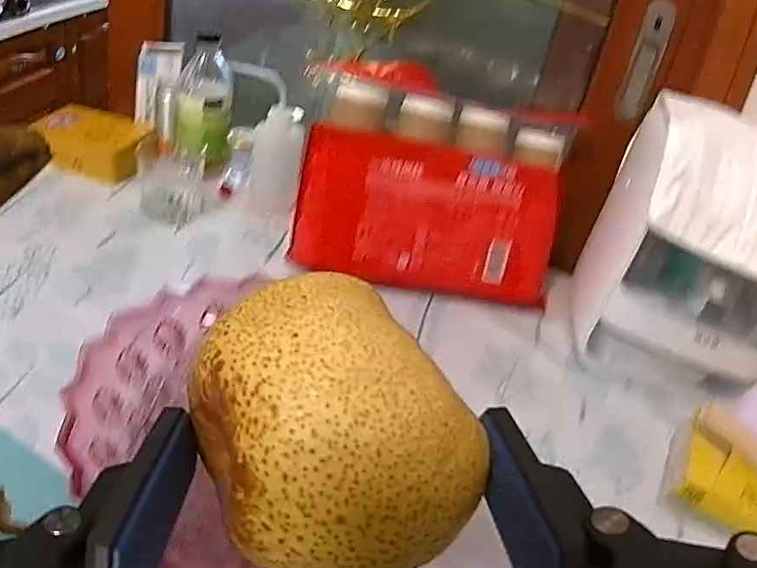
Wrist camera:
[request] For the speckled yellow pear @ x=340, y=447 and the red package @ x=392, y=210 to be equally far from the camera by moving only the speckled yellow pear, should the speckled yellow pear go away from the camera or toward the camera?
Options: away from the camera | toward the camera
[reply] away from the camera
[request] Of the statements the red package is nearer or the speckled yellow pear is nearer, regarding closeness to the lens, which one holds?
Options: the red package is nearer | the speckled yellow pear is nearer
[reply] the speckled yellow pear is nearer
